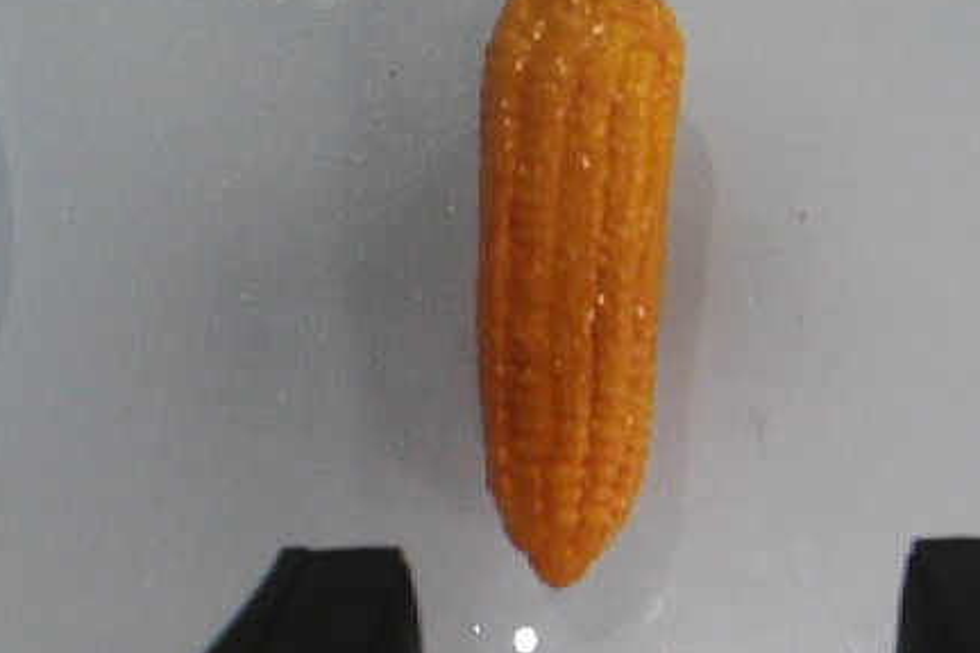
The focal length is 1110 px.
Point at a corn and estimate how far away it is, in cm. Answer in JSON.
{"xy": [586, 51], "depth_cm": 24.0}
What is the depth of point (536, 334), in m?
0.24
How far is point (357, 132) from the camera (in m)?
0.28
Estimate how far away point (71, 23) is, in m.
0.28
